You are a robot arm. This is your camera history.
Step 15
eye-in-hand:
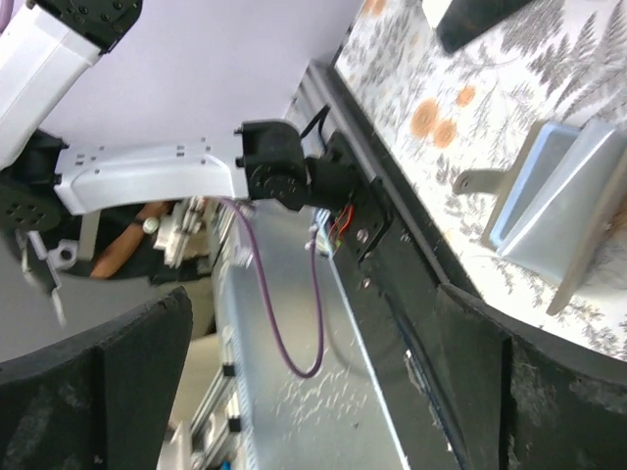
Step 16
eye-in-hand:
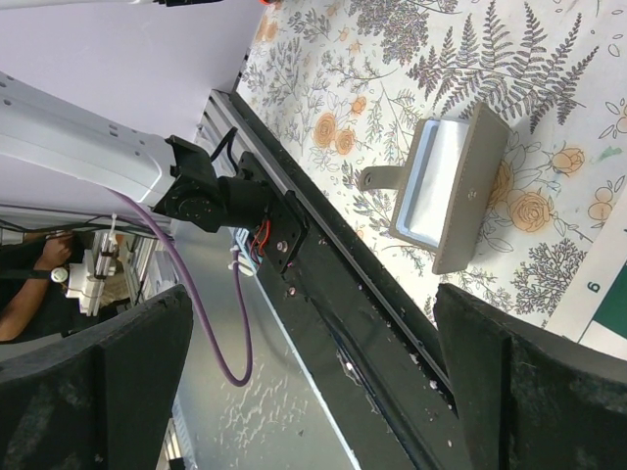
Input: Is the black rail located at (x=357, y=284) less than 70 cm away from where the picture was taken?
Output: Yep
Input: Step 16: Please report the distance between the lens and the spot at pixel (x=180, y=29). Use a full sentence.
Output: By my estimate, the spot at pixel (x=180, y=29) is 67.0 cm from the camera.
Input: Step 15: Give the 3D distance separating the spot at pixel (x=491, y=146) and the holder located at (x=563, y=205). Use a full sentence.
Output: In the real scene, the spot at pixel (x=491, y=146) and the holder located at (x=563, y=205) are separated by 12.9 cm, point to point.
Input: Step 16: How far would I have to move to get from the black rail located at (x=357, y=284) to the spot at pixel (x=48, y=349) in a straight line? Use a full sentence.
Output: The straight-line distance between the black rail located at (x=357, y=284) and the spot at pixel (x=48, y=349) is 33.7 cm.
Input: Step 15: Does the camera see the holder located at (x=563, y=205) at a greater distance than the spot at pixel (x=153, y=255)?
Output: Nope
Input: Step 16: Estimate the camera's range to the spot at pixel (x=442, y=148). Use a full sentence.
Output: In camera coordinates, the spot at pixel (x=442, y=148) has a depth of 30.9 cm.
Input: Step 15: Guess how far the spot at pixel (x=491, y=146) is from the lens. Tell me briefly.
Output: The spot at pixel (x=491, y=146) sits 36.0 cm from the camera.
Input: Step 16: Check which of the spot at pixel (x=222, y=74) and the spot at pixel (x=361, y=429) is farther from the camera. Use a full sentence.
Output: Between the spot at pixel (x=222, y=74) and the spot at pixel (x=361, y=429), the more distant from the lens is the spot at pixel (x=222, y=74).
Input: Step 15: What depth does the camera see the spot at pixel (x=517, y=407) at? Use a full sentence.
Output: Looking through the camera, the spot at pixel (x=517, y=407) is about 8.7 cm away.
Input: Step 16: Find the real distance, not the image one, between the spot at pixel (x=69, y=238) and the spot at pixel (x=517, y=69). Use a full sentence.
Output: As the crow flies, the spot at pixel (x=69, y=238) to the spot at pixel (x=517, y=69) is 138.4 cm.
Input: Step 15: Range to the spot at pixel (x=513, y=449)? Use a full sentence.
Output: Relative to the camera, the spot at pixel (x=513, y=449) sits at a depth of 8.9 cm.
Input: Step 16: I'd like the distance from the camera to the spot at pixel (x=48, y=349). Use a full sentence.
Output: The camera is separated from the spot at pixel (x=48, y=349) by 9.1 cm.
